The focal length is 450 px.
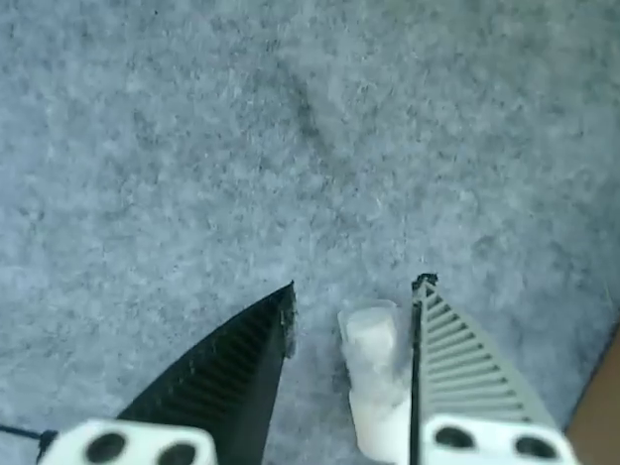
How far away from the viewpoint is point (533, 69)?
0.432ft

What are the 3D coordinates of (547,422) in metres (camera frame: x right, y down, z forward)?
(0.039, 0.032, 0.075)

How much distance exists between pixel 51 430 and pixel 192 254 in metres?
0.075

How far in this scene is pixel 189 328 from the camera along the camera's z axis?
14.1cm

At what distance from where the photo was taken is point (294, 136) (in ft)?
0.438

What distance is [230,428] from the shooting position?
84 millimetres

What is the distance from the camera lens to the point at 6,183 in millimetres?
135

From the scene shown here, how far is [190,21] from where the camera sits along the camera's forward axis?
130 mm

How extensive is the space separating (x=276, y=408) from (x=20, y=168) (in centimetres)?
10.8

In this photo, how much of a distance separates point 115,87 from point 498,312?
0.134m

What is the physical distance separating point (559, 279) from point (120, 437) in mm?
128

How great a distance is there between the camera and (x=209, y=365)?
0.328 feet

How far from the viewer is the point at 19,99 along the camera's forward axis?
132mm

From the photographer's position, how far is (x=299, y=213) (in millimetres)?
136

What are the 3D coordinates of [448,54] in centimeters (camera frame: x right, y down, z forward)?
(4.0, -5.2, 13.1)

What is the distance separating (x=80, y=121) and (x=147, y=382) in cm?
8.3

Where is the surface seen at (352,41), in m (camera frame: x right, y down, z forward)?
(0.012, -0.055, 0.130)

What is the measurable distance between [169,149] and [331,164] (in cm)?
4.9
